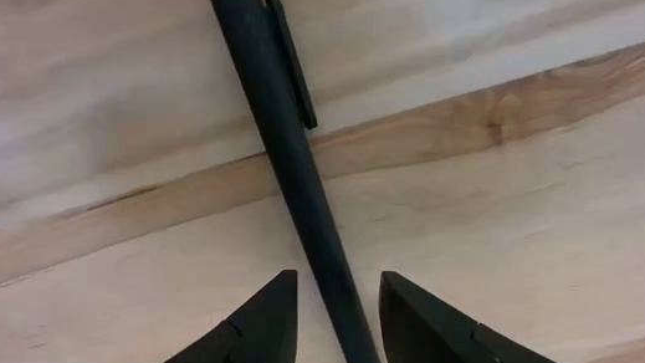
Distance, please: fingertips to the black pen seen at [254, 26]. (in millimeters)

69 millimeters

